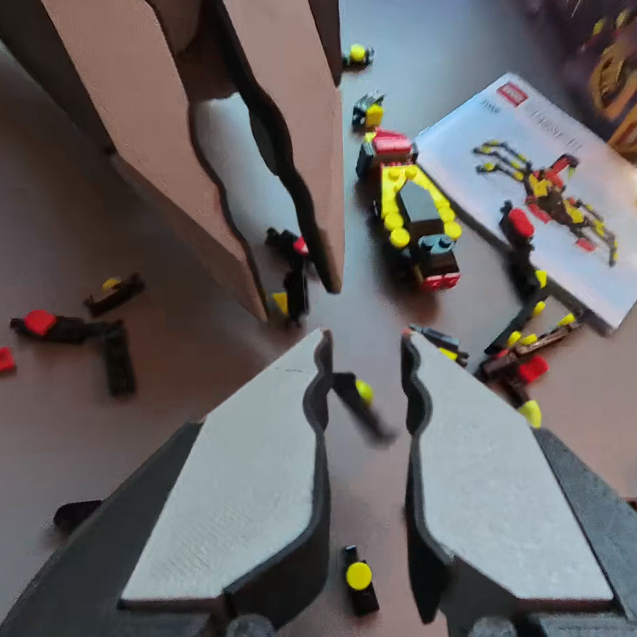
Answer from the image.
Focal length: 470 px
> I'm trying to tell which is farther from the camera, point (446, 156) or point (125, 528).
point (446, 156)
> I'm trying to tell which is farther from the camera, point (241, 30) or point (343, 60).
point (343, 60)
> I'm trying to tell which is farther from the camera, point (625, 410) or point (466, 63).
point (466, 63)
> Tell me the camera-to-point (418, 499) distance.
7.3 centimeters
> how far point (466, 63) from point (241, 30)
19.2 centimeters
